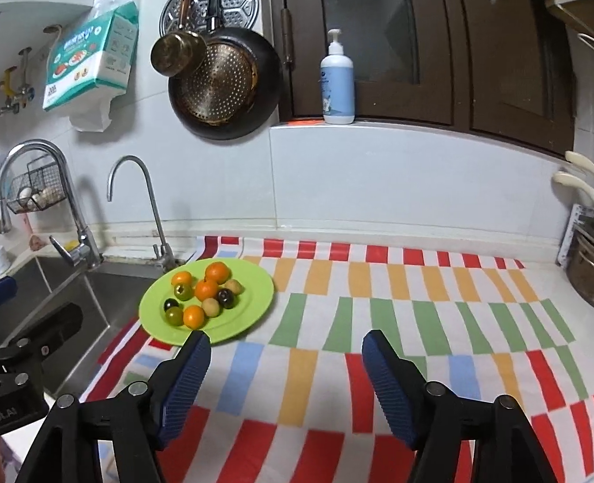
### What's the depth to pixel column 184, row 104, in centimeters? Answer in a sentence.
Along the camera's viewing axis, pixel column 184, row 104 is 43.1 cm out.

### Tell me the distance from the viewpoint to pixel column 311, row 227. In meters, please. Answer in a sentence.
In this image, the depth of pixel column 311, row 227 is roughly 0.554 m.

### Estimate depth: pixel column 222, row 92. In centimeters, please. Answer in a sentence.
Pixel column 222, row 92 has a depth from the camera of 41.2 cm.

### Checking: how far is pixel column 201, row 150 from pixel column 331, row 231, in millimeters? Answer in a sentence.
Pixel column 201, row 150 and pixel column 331, row 231 are 312 mm apart.

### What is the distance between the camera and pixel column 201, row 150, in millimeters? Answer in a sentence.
In this image, the depth of pixel column 201, row 150 is roughly 511 mm.

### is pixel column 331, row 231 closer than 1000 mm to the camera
yes

